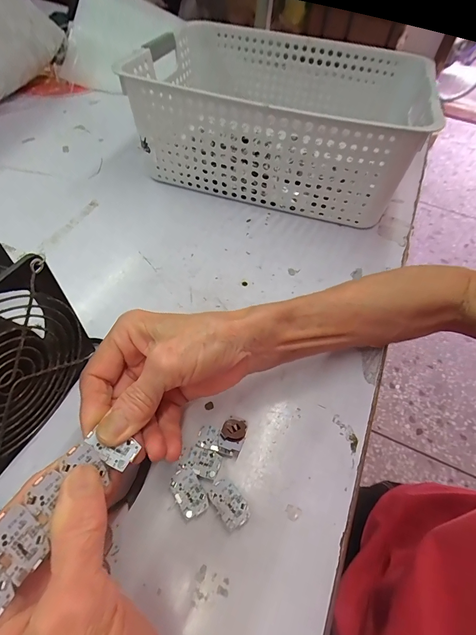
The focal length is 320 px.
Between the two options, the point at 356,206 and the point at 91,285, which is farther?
the point at 356,206

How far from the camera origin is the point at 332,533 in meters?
0.21

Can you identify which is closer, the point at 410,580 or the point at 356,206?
the point at 410,580

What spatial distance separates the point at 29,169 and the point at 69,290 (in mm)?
260

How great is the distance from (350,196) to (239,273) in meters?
0.16

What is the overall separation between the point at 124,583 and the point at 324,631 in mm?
117

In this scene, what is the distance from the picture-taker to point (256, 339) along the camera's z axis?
207 mm

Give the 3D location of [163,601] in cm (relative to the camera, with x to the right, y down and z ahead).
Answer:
(-4.3, 16.3, 18.3)

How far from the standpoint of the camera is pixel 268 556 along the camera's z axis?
0.20 metres

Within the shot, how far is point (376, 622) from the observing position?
0.884ft

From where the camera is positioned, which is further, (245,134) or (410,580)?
(245,134)

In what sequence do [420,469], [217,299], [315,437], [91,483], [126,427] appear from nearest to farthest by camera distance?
[91,483], [126,427], [315,437], [217,299], [420,469]

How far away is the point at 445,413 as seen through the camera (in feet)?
3.69

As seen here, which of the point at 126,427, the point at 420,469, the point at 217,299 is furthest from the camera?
the point at 420,469

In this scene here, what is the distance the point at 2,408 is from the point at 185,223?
268 mm

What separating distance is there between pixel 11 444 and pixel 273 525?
0.18m

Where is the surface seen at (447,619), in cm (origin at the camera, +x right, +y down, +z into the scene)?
(14.8, 21.2, 22.4)

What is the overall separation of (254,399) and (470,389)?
1.29 m

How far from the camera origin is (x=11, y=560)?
129mm

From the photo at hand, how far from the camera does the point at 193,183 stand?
423mm

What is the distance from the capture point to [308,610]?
185 mm

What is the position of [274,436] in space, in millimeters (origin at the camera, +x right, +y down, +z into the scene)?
(28, 91, 244)

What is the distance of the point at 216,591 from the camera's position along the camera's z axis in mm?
188
